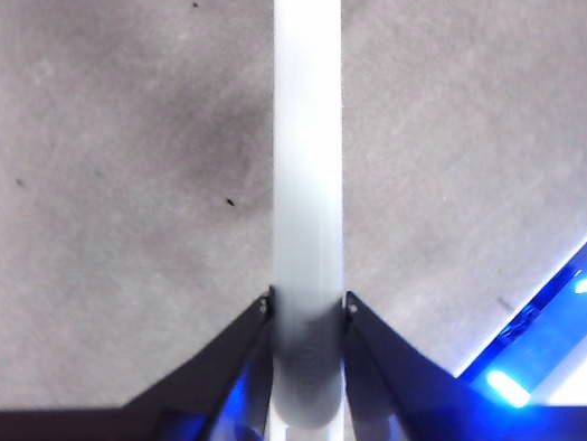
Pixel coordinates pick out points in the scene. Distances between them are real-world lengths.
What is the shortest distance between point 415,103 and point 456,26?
0.05 m

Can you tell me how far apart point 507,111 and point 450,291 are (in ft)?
0.34

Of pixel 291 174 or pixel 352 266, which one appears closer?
pixel 291 174

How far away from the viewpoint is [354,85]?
0.29 meters

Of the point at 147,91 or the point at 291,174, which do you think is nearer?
the point at 291,174

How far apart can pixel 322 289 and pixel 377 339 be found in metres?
0.02

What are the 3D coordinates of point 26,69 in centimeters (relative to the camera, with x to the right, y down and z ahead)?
(-16.3, -9.2, 31.4)

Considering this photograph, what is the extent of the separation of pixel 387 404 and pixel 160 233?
0.737 feet

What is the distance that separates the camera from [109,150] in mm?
300

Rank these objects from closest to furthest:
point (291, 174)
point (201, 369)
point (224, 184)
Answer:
point (201, 369), point (291, 174), point (224, 184)

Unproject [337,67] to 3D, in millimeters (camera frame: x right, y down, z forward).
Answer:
(10, -36, 119)

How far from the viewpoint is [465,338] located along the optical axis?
10.48 inches

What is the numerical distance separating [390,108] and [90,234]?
18.6cm

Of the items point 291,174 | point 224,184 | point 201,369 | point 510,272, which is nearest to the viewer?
point 201,369

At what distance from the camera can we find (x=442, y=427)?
62mm

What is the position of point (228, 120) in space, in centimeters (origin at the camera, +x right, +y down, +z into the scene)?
(-3.8, -5.8, 29.5)

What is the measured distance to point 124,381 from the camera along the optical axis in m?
0.28

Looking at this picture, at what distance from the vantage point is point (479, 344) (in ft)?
0.87

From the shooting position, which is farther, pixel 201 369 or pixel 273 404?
pixel 273 404

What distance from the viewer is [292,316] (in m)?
0.12

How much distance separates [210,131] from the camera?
29.5cm

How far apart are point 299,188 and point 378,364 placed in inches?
1.76

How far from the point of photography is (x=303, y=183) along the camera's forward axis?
0.12 m
